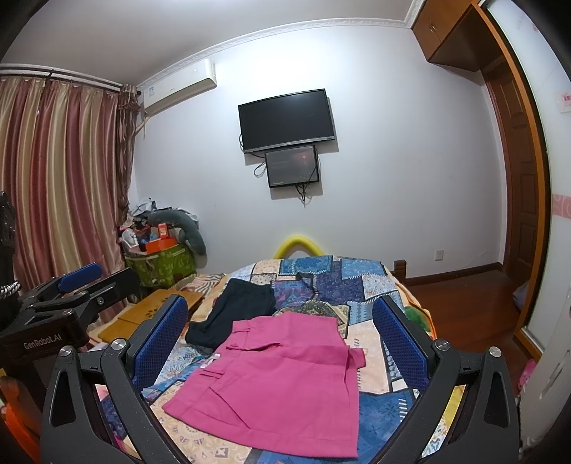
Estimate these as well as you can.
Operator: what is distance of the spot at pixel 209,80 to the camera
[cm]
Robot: 154 cm
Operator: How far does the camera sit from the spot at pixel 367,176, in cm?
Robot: 157 cm
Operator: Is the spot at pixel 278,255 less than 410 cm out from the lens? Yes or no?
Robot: yes
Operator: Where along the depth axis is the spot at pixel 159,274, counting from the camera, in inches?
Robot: 64 in
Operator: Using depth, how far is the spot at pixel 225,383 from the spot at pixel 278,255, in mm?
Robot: 1527 mm
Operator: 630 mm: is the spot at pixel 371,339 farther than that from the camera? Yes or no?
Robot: no
